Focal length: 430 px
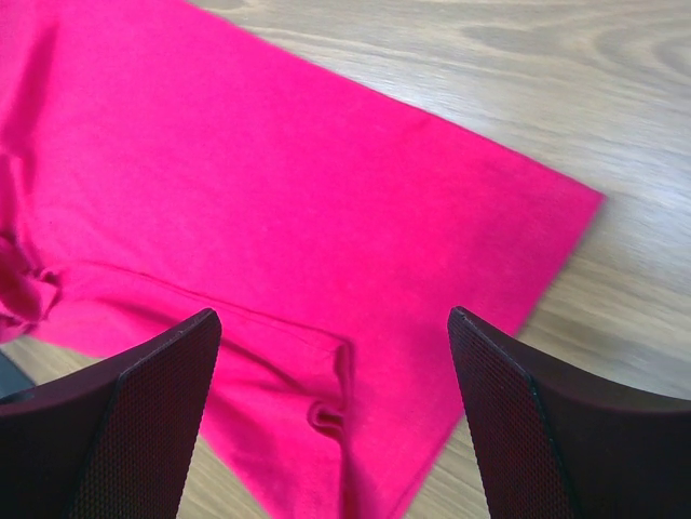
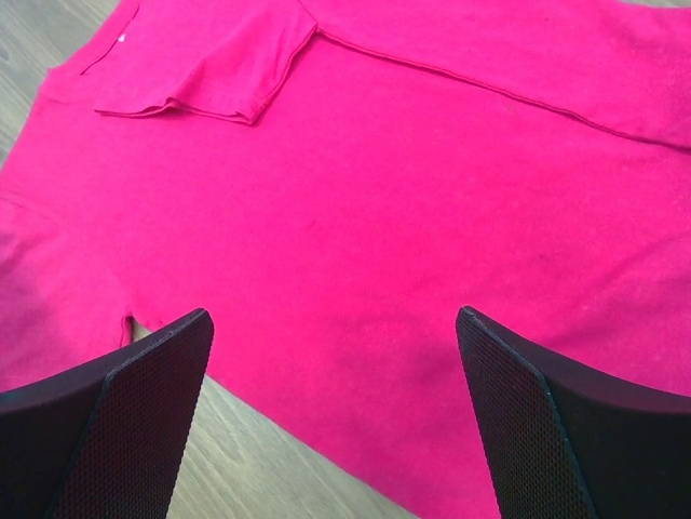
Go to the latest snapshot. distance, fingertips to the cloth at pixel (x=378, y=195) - 17 cm.
